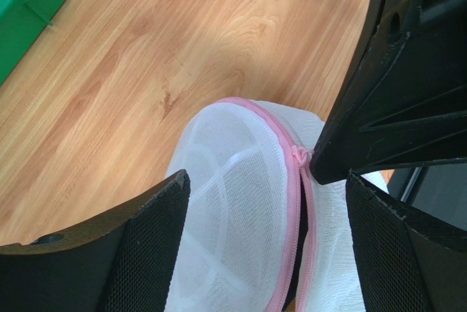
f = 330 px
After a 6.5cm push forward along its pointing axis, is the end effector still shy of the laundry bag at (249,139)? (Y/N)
N
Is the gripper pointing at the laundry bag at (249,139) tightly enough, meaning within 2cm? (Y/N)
Y
